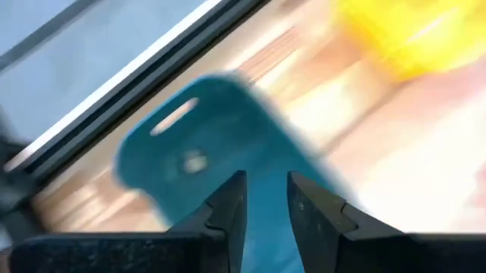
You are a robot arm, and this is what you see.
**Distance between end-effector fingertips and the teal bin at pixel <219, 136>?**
4.1 inches away.

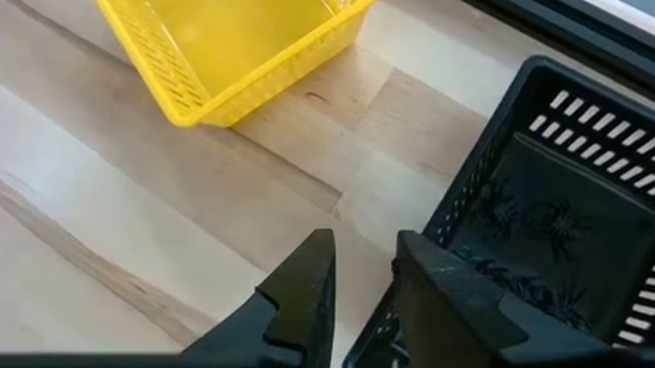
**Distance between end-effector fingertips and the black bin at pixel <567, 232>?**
6.4 inches away.

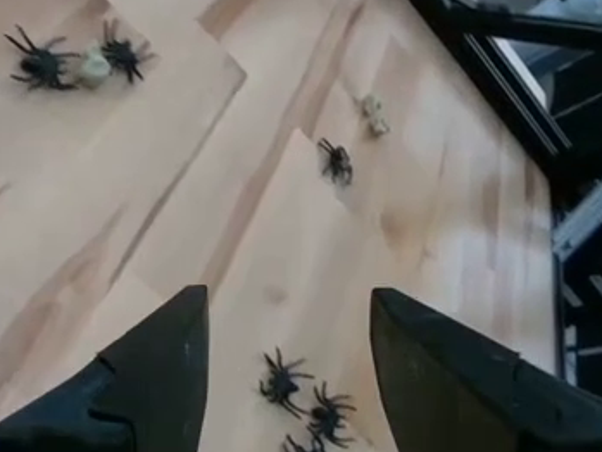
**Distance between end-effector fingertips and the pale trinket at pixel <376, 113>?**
13.2 inches away.

